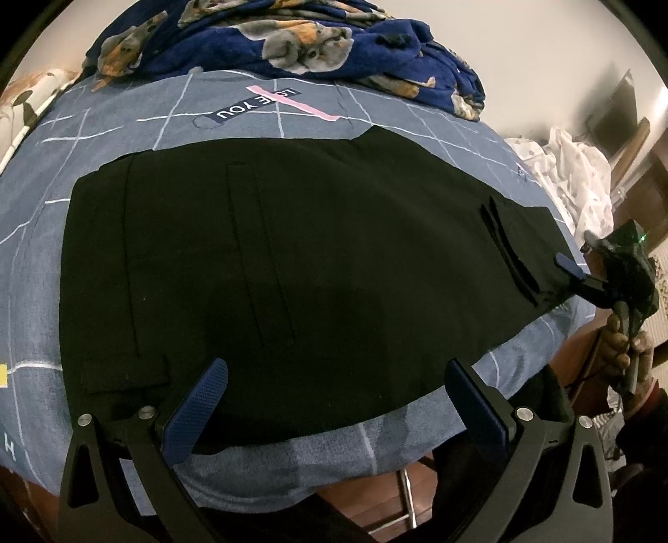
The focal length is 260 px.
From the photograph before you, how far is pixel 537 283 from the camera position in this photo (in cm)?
22.2

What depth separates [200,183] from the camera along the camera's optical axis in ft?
0.416

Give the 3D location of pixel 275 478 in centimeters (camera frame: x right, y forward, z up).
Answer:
(-2.9, 9.7, -9.6)

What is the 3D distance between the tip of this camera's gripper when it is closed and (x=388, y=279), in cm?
5.5

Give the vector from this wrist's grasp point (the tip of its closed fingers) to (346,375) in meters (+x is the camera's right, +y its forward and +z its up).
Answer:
(0.006, -0.007, -0.012)

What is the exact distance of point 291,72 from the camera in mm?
285

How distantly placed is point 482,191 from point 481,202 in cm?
2.2

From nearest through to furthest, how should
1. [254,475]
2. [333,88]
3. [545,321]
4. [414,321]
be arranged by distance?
[254,475] < [414,321] < [545,321] < [333,88]

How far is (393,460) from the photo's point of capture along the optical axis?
119mm

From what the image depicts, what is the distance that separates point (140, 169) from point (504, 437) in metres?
0.212

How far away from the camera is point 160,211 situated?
4.40 inches

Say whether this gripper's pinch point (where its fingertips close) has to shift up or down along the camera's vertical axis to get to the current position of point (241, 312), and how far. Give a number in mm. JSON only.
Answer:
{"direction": "up", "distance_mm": 21}

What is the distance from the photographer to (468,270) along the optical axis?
0.190m

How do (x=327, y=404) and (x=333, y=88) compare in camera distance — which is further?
(x=333, y=88)

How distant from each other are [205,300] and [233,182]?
0.072 meters

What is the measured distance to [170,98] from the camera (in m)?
0.199

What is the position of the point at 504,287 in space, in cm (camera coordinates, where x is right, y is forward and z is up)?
(15.9, 20.4, -0.5)

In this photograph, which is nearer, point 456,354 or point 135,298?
point 135,298

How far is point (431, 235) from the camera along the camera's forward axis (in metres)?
0.187

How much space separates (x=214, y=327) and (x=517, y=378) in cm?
22.3

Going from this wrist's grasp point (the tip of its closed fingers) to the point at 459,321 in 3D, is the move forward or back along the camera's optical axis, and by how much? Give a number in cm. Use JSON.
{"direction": "forward", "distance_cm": 3.2}

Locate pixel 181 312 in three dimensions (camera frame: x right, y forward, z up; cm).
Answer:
(-7.2, 10.4, -1.4)

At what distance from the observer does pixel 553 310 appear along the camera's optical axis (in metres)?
0.236

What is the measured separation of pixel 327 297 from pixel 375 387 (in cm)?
5.4

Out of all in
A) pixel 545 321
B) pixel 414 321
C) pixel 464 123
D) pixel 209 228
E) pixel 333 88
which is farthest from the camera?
pixel 464 123

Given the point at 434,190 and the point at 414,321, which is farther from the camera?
the point at 434,190

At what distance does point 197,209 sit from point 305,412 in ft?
0.389
